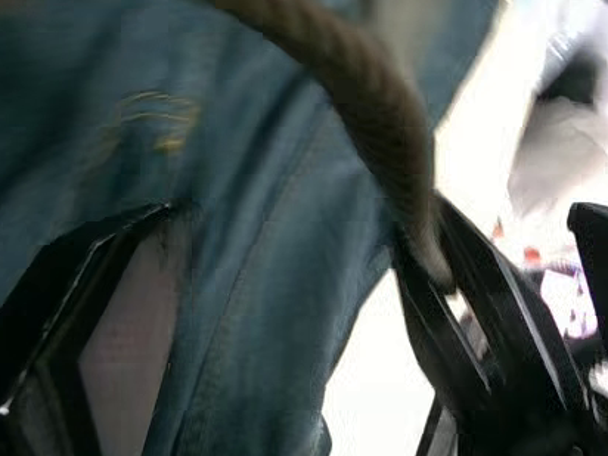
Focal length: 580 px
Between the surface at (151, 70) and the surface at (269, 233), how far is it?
About 0.088 meters
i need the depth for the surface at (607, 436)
About 0.134 meters
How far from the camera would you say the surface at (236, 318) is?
About 0.229 meters
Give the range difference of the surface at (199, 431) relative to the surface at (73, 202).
About 0.088 meters
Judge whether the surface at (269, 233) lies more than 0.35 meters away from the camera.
No
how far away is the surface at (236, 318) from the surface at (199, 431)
About 0.048 meters
